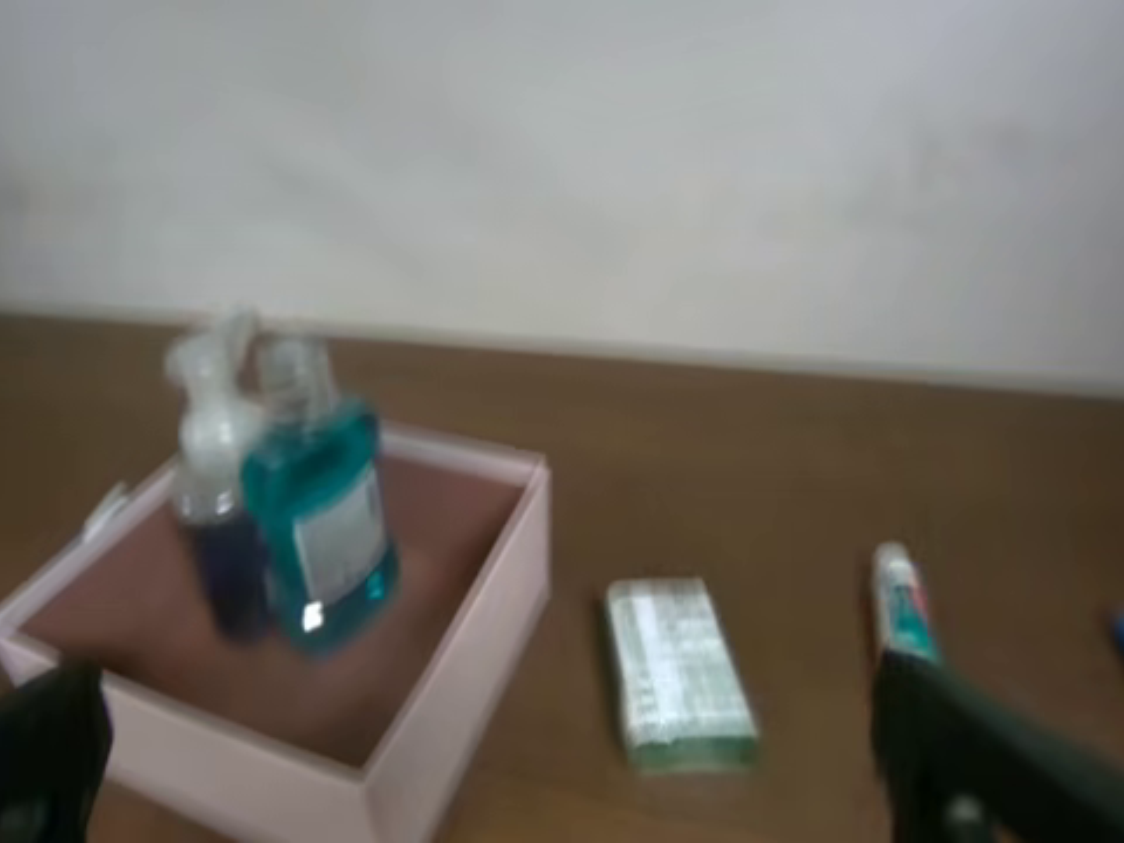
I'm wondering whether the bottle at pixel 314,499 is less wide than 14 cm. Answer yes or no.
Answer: Yes.
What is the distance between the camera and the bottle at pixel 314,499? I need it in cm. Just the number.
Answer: 36.1
